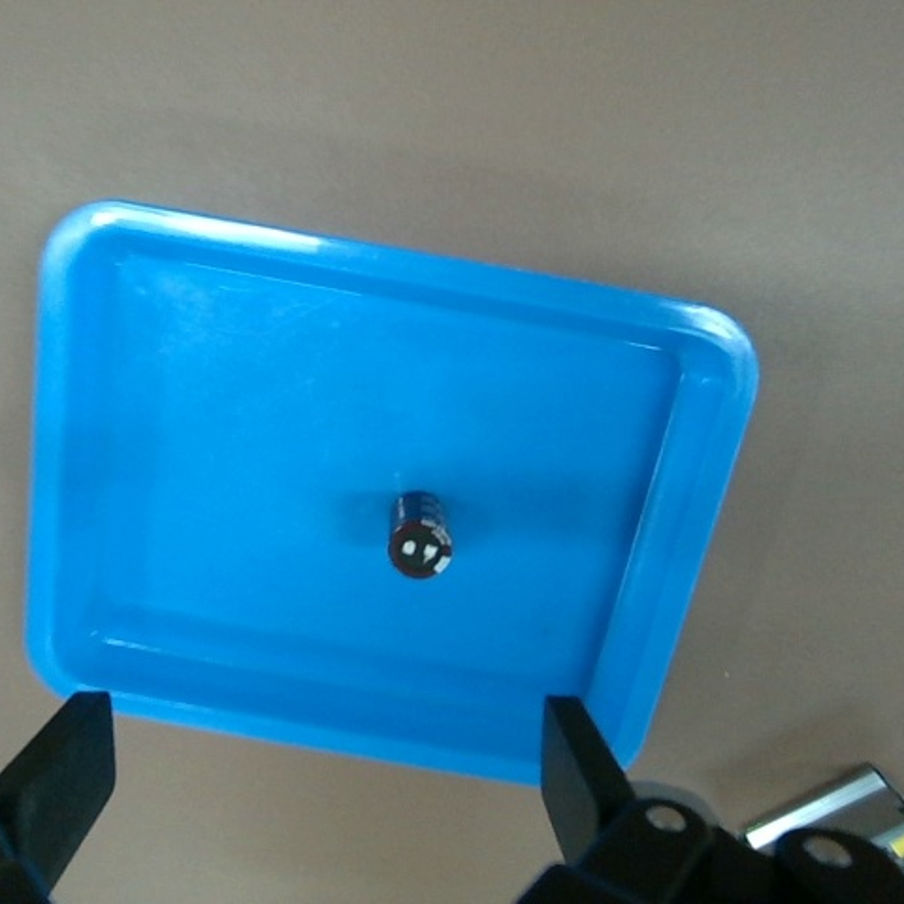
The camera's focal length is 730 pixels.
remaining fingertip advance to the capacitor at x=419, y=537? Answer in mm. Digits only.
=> 176
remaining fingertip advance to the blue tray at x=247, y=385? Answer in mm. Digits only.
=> 215
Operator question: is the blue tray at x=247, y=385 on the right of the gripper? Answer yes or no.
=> No.
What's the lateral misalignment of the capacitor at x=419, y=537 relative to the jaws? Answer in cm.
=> right 3.1
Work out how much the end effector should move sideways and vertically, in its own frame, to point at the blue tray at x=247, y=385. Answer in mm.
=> left 54; up 82
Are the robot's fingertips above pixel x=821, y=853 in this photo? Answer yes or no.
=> Yes.
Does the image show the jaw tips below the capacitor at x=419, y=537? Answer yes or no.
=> Yes.
